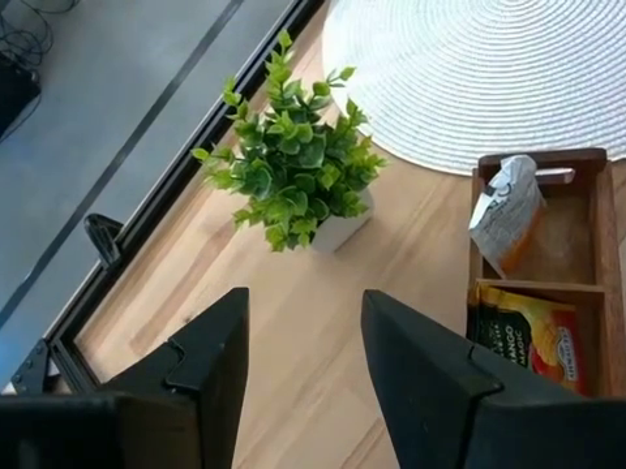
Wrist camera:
Q1. Would a 10 cm advance of the TCP along its approach vector fall short of the small green plant at column 298, row 164?
A1. Yes

Q2. For alignment with the wooden tray at column 603, row 261, is a rightward move of the end effector required?
A2. Yes

Q3. How far is the yellow-orange packet at column 532, row 341 in front of your fingers, counting only the gripper's forward direction? (Unit: cm)
A3. 11.6

Q4. What's the left-right and up-down distance between where the gripper is pointing and the yellow-orange packet at column 532, row 341? (Unit: cm) Positive means right and down.
A4. (14.2, 8.7)

Q5. Say whether the arm needs to shift left or right to align with the crumpled orange-and-white sachet at column 506, row 214.
A5. right

Q6. how far in front of the tool tip is the crumpled orange-and-white sachet at column 506, row 214, along the approach
(Unit: cm)
A6. 15.5

Q7. If I'm looking through this camera, how far away is the wooden tray at column 603, row 261? (Unit: cm)
A7. 25.2

